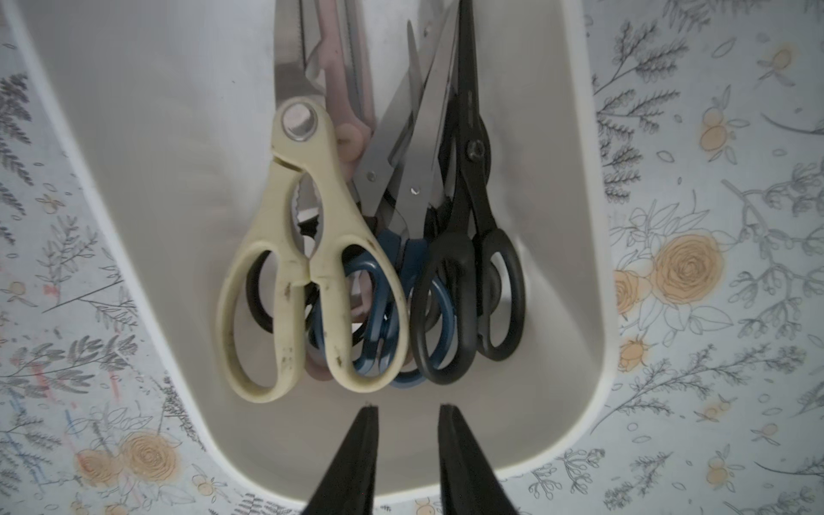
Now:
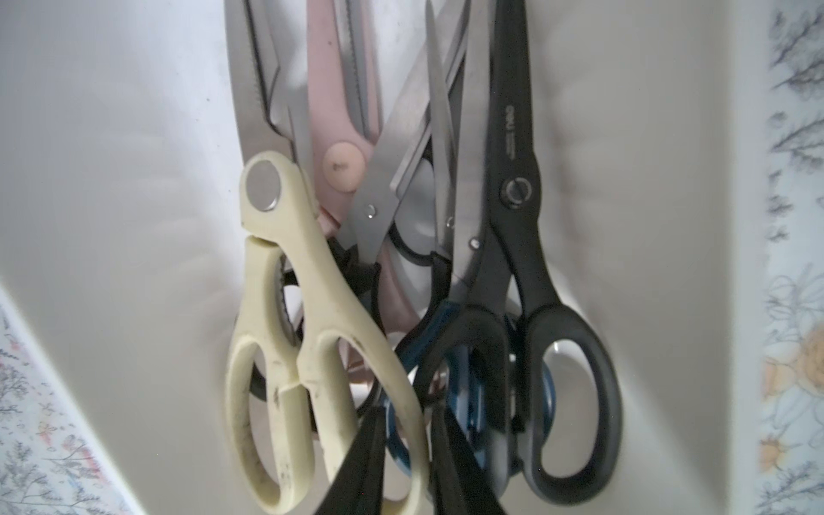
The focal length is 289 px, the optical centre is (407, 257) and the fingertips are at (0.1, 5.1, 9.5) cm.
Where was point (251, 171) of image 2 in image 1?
[287, 108]
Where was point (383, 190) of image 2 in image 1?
[381, 160]
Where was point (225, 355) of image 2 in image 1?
[228, 262]
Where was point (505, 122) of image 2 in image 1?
[467, 102]
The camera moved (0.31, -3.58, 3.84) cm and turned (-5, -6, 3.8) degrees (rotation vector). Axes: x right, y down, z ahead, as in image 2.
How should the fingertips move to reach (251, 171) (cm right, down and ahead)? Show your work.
Same point in image 1: (287, 108)
Lens distortion: small, but non-square pixels can throw off triangulation
Estimated depth ≈ 8.5 cm
Right of the camera ≈ -4.6 cm
Down from the camera ≈ -2.3 cm
Offset = (right, down, depth) - fingertips = (-4.6, -2.3, 8.5) - (0.1, 5.1, 9.5) = (-4.7, -7.4, -1.0) cm
Would closing now pinch that exact spot? no
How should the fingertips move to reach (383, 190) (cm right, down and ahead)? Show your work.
Same point in image 1: (381, 160)
Lens distortion: small, but non-square pixels can throw off triangulation
Estimated depth ≈ 10.8 cm
Right of the camera ≈ -0.9 cm
Down from the camera ≈ -2.3 cm
Offset = (right, down, depth) - fingertips = (-0.9, -2.3, 10.8) - (0.1, 5.1, 9.5) = (-1.0, -7.4, 1.3) cm
Would closing now pinch that exact spot? no
